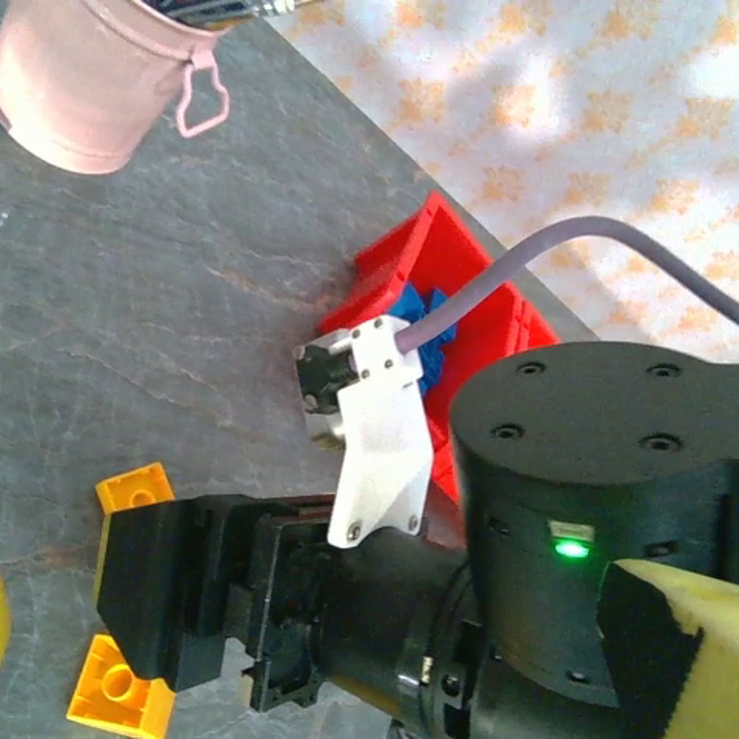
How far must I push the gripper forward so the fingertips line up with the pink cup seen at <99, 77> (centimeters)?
25.6
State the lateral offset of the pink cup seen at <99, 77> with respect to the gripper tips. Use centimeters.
left 9.9
